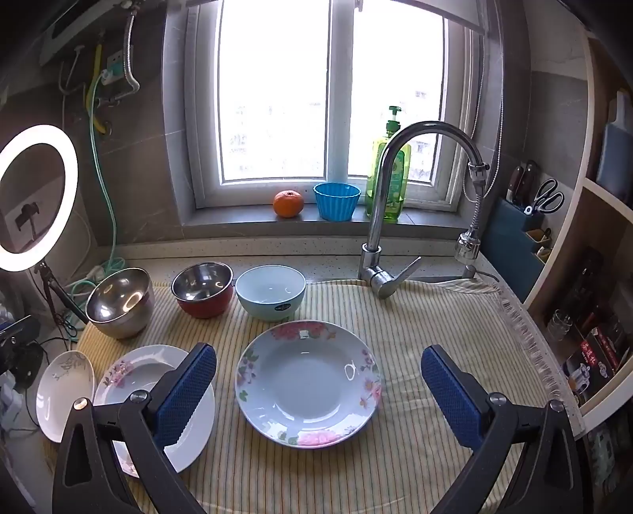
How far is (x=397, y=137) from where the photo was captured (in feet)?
1.028

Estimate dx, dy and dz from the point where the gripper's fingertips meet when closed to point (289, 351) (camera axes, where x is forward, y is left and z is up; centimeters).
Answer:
(19.8, 4.2, -7.1)

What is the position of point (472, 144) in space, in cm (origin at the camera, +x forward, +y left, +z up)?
(29.2, -24.8, 20.9)

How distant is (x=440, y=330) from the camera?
37.9 cm

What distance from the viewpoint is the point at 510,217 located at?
478 mm

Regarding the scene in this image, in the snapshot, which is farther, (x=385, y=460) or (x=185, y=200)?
(x=185, y=200)

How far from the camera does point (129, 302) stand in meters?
0.352

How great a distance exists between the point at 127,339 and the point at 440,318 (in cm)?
56.3

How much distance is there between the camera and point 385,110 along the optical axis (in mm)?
545

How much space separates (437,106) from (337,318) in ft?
2.212

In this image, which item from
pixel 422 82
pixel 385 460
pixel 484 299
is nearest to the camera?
pixel 385 460

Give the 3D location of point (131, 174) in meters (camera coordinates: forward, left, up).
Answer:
(0.440, 0.469, 0.253)

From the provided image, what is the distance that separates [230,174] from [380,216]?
460 millimetres

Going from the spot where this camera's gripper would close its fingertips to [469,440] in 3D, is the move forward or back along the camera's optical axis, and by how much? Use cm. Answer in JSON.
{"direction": "back", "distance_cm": 7.0}

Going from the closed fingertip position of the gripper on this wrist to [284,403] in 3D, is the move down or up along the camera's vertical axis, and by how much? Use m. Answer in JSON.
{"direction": "down", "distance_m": 0.125}

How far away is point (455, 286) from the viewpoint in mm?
470

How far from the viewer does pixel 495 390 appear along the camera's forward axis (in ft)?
0.897

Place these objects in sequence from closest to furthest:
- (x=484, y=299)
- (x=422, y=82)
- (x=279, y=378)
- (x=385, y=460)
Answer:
1. (x=385, y=460)
2. (x=279, y=378)
3. (x=484, y=299)
4. (x=422, y=82)

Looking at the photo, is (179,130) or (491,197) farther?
(491,197)

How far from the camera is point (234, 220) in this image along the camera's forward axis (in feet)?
1.880

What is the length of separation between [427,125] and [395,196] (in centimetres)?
26.1

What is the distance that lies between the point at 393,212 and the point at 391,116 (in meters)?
0.242

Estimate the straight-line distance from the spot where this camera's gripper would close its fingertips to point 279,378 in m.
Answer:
0.207

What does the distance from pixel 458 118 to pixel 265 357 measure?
31.34 inches

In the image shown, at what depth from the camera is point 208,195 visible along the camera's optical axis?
620 mm

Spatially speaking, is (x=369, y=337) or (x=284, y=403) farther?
(x=369, y=337)

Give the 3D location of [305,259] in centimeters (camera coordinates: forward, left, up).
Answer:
(59.2, 3.1, 3.7)
